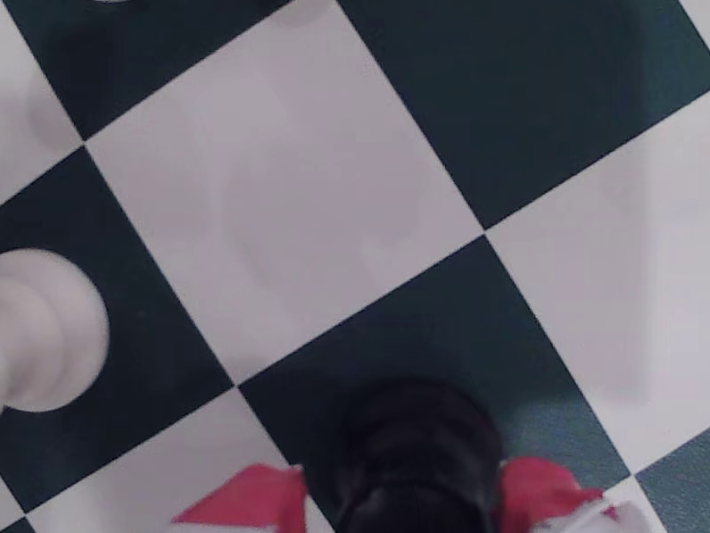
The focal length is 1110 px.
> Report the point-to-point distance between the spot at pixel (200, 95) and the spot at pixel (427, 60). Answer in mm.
It's about 28 mm.
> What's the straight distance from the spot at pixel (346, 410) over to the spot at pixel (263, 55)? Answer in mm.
About 45 mm.
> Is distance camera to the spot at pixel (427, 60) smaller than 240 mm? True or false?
True
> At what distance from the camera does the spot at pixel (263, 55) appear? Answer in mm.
Roughly 133 mm from the viewpoint.
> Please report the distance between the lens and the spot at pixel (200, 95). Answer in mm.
Close to 134 mm.
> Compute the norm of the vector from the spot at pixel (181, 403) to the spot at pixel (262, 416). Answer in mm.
approx 11 mm
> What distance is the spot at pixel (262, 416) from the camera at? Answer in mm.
The spot at pixel (262, 416) sits about 138 mm away.
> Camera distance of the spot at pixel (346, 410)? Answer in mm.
It's about 137 mm away.
